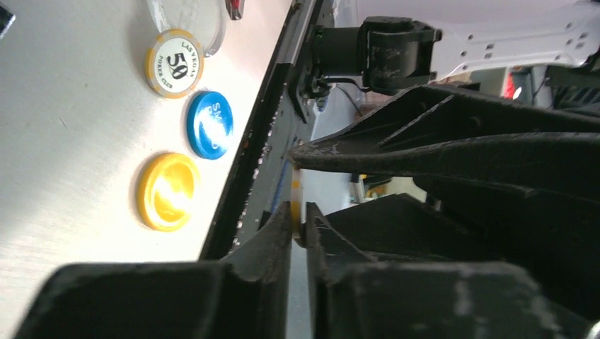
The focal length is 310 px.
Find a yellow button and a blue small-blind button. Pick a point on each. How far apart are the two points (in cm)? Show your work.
Yellow button: at (167, 191), depth ≈ 18.6 cm
Blue small-blind button: at (210, 124), depth ≈ 21.8 cm
Gap across the image ≈ 4.9 cm
Depth gap = 21.8 − 18.6 = 3.2 cm
Total distance = √(gap across the image² + depth gap²) = √(4.9² + 3.2²) = 5.9 cm
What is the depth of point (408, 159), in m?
0.116
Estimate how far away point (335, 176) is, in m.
0.651
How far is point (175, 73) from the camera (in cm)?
17.8
